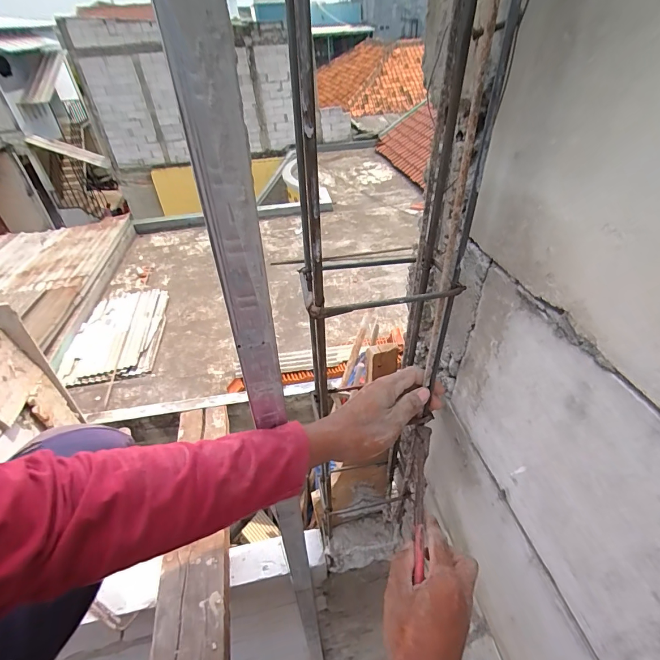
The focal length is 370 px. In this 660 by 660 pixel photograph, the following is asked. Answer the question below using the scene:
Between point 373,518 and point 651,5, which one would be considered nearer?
point 651,5

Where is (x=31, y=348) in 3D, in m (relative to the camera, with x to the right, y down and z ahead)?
(-1.176, 0.072, 1.447)

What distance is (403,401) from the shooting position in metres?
0.422

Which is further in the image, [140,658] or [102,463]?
[140,658]

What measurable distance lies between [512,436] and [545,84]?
0.275 meters

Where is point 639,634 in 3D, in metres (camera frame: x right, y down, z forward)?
(0.193, 0.190, 0.229)

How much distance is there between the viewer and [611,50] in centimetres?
19.3

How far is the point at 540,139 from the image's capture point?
24.4cm

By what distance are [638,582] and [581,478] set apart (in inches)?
2.43

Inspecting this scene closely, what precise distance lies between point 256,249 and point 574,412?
25.0 cm

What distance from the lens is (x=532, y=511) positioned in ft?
1.059

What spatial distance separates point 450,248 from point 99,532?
357 mm

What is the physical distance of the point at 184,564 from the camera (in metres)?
0.707

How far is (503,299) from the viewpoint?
0.315m

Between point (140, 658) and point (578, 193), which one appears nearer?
point (578, 193)

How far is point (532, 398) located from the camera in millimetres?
297

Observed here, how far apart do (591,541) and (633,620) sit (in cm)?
4.4

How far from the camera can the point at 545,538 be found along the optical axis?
31.1 cm

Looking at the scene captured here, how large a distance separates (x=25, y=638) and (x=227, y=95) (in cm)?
51.9

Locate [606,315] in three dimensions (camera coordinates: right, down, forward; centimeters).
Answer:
(16.3, -0.9, 21.7)

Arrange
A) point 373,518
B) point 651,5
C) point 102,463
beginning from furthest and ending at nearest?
point 373,518 → point 102,463 → point 651,5

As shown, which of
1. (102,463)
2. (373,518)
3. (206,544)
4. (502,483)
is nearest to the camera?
(102,463)

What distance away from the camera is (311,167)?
0.254 metres
